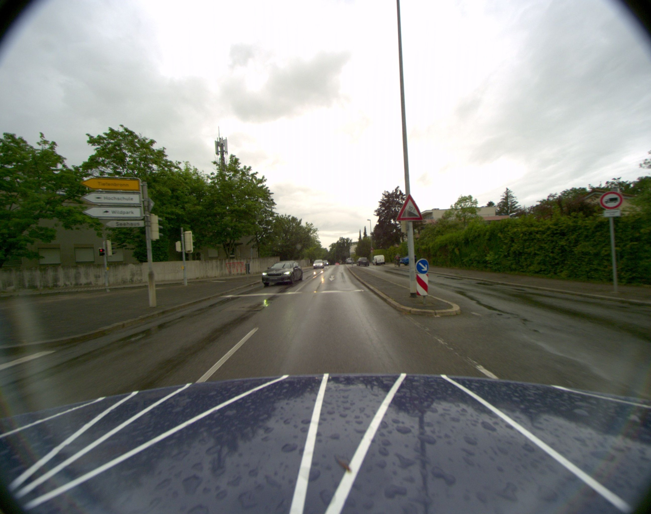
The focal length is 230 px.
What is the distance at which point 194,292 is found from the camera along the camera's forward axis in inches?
474

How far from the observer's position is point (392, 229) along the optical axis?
4757 centimetres

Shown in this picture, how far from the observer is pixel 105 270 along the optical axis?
1782cm

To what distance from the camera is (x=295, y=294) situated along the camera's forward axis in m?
10.6

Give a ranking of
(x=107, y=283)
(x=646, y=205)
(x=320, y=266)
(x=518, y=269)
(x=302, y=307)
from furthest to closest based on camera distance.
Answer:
1. (x=320, y=266)
2. (x=107, y=283)
3. (x=518, y=269)
4. (x=646, y=205)
5. (x=302, y=307)

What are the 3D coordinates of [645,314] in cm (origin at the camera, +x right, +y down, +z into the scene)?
(816, 140, 586)

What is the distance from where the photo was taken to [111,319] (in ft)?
22.0

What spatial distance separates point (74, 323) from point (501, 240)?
1993 cm

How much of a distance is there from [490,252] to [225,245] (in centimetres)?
2671

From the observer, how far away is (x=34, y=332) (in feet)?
18.3

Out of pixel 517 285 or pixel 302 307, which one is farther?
pixel 517 285

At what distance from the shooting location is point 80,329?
5.68 metres

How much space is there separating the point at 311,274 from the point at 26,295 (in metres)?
19.9

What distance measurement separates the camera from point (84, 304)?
9282 millimetres

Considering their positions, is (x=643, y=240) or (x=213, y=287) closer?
(x=643, y=240)

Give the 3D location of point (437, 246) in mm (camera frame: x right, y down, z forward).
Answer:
(11033, -1265, 22748)

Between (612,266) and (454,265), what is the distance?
38.3 ft

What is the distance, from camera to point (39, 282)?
15.6 m

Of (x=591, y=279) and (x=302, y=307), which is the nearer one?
(x=302, y=307)

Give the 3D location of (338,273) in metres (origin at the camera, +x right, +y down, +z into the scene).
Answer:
(1.26, 1.43, 23.68)

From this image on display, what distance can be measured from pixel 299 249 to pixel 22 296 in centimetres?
4733

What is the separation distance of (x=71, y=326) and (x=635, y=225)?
1844cm

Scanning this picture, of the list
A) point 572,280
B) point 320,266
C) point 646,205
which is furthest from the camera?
point 320,266
